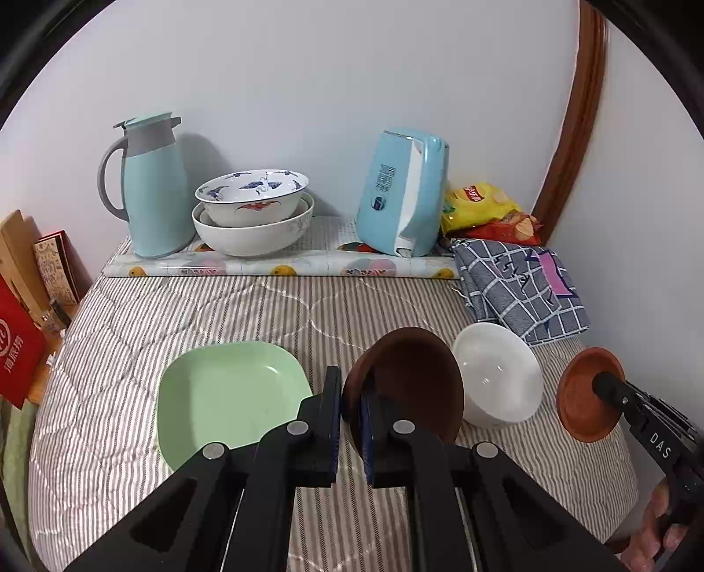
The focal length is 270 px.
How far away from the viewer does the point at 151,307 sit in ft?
1.03

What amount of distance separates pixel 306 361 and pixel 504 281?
29.9cm

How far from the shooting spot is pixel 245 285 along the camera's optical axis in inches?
14.44

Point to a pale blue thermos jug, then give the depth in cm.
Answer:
(149, 185), 30.0 cm

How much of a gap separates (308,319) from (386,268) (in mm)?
142

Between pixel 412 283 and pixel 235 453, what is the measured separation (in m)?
0.38

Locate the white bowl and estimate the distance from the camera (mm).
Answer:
(497, 374), 287 mm

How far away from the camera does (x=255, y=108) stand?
364 millimetres

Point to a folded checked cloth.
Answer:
(523, 290)

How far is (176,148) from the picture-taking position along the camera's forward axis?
31.6 cm

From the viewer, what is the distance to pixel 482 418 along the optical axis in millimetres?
216

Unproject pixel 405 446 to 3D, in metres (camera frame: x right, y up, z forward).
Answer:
(0.017, -0.041, 0.070)

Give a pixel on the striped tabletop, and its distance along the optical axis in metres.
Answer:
[219,308], 0.332 metres

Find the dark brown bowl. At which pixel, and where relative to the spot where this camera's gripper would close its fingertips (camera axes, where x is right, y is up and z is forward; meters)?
[408, 378], offset (0.031, -0.002, 0.001)

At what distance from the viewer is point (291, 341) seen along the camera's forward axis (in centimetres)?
31.3

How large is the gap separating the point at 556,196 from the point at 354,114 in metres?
0.54

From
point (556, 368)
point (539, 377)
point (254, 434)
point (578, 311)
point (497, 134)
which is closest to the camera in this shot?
point (254, 434)

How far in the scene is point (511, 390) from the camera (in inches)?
10.44

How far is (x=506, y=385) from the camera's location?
0.27 meters

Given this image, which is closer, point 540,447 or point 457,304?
point 540,447

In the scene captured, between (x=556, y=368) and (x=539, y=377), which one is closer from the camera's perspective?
(x=539, y=377)

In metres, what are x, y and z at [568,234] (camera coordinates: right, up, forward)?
(0.563, 0.183, 0.501)
